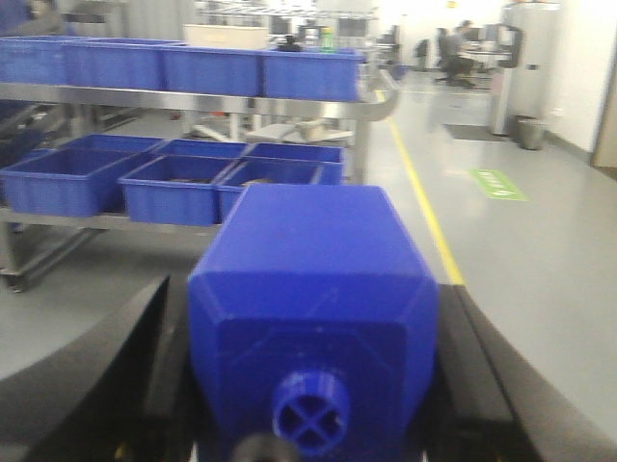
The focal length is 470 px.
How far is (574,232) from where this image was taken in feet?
8.990

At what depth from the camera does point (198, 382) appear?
8.7cm

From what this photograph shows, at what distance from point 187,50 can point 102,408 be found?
1675 millimetres

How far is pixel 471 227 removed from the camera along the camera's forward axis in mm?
2746

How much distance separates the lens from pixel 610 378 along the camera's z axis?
160.6 centimetres

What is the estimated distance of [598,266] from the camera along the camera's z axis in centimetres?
236.7

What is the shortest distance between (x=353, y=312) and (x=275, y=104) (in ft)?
5.190

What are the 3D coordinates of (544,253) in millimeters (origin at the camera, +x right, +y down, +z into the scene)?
(1268, 225, 2468)

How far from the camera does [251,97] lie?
1.618 m

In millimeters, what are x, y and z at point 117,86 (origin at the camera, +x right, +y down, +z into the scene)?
(-642, -443, 1708)

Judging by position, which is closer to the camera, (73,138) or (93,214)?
(93,214)

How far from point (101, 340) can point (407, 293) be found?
2.07 inches

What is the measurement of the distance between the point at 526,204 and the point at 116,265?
2.519 meters

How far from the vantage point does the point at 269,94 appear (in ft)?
5.377

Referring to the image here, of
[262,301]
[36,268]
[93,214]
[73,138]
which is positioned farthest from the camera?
[73,138]

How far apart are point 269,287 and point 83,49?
186.2 cm

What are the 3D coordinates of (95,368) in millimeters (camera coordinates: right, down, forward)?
(-31, 24, 74)

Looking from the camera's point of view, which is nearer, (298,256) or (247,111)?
(298,256)

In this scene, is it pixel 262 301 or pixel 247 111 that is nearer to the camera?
pixel 262 301

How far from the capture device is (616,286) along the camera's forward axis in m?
2.188

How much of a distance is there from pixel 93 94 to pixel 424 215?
195.3 cm

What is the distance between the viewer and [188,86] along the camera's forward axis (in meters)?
1.675

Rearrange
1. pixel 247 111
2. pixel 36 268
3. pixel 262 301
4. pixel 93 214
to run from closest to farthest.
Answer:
pixel 262 301 → pixel 247 111 → pixel 93 214 → pixel 36 268
